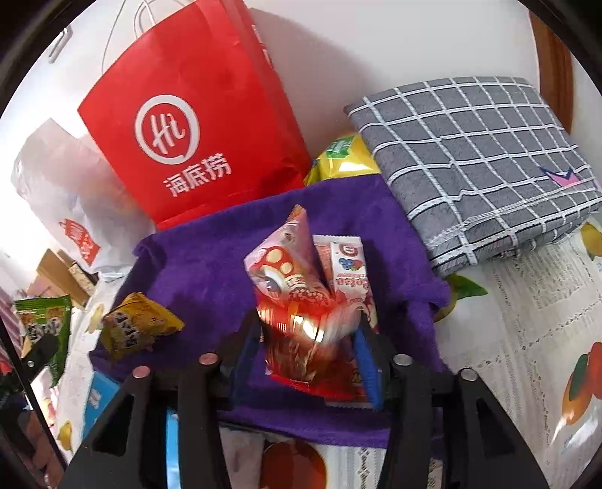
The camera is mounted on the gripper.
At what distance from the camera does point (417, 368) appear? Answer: around 2.7 inches
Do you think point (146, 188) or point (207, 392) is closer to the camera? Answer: point (207, 392)
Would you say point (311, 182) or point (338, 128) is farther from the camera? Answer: point (338, 128)
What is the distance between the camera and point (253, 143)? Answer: around 8.0 inches
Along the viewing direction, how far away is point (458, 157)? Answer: around 6.9 inches
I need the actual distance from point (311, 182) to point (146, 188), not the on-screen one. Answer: around 8.4 inches
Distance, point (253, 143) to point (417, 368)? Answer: around 8.7 inches
